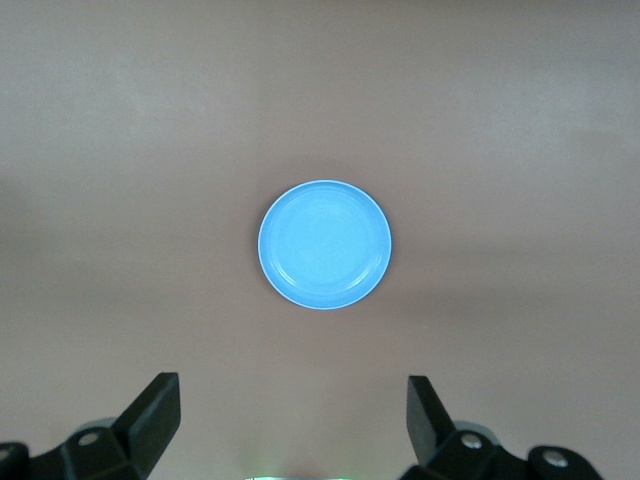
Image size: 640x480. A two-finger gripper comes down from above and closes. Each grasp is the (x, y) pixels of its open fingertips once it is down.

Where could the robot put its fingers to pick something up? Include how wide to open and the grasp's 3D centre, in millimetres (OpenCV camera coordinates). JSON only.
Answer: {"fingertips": [[336, 243], [394, 235]], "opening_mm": 90, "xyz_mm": [67, -3, 597]}

